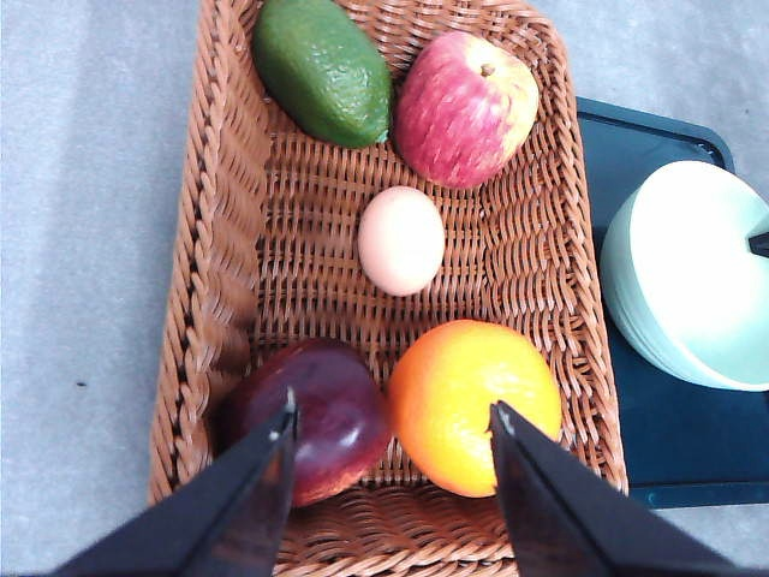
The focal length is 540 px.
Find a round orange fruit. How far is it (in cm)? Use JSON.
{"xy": [475, 403], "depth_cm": 22.7}
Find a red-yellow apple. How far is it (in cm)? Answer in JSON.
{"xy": [465, 108], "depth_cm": 26.2}
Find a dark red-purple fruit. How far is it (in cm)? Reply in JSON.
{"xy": [315, 414], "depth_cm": 20.3}
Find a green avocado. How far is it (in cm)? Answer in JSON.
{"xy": [323, 69], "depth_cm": 26.2}
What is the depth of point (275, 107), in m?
0.301
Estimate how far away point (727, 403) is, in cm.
36.6
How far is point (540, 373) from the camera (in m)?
0.241
